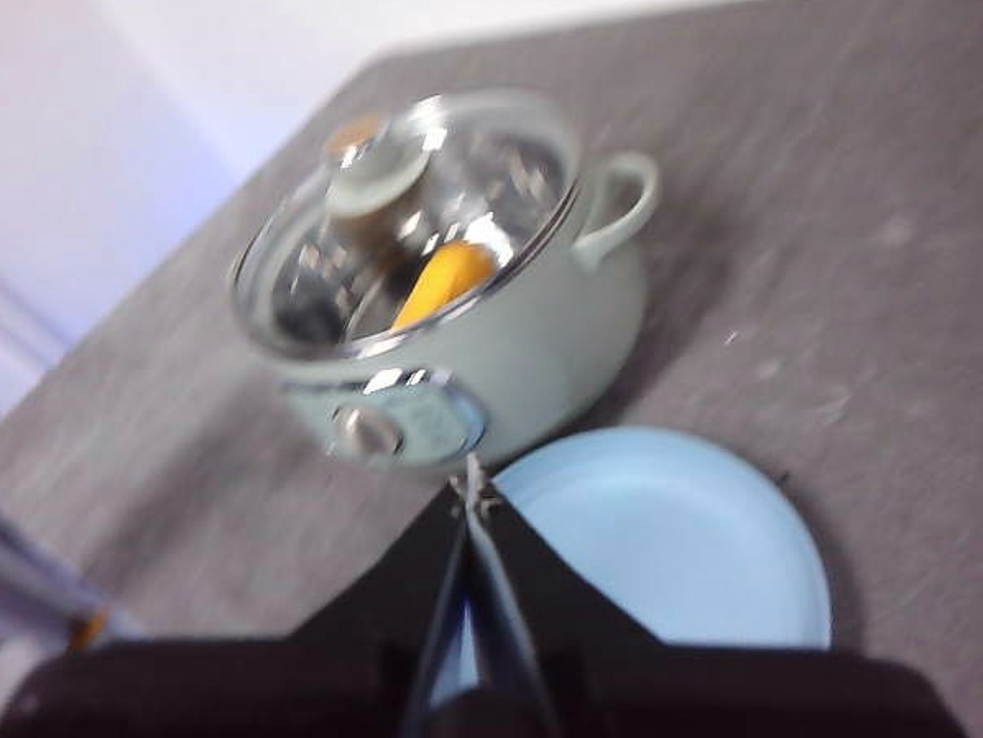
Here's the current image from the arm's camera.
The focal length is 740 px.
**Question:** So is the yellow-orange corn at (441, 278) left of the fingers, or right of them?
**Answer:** left

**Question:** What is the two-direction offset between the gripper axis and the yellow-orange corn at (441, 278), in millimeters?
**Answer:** 18 millimeters left and 55 millimeters down

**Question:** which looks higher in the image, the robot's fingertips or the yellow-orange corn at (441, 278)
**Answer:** the yellow-orange corn at (441, 278)

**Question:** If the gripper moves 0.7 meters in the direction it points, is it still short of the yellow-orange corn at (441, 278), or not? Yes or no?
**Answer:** no

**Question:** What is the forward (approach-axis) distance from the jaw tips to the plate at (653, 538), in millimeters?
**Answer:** 208 millimeters

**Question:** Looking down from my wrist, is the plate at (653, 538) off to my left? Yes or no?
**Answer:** no

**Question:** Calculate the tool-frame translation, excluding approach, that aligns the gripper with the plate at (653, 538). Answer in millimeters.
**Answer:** 95 millimeters right and 155 millimeters down

